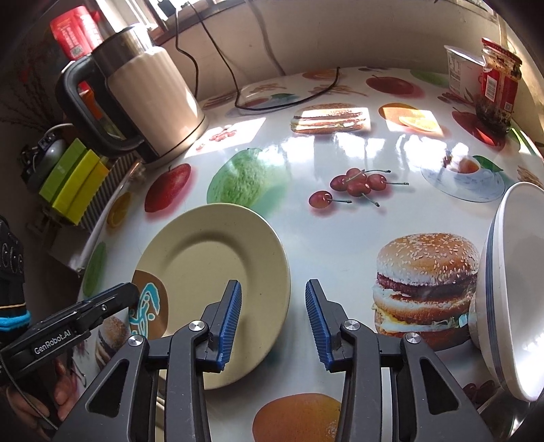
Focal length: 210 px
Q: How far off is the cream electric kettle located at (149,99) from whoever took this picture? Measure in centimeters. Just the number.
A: 20.8
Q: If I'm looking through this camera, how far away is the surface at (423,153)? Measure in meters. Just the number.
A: 0.156
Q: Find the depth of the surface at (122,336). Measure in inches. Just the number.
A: 6.2
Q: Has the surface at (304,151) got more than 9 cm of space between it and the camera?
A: Yes
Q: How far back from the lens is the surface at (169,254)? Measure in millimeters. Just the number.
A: 173
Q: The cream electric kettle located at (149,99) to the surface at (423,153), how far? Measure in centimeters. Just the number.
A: 33.8
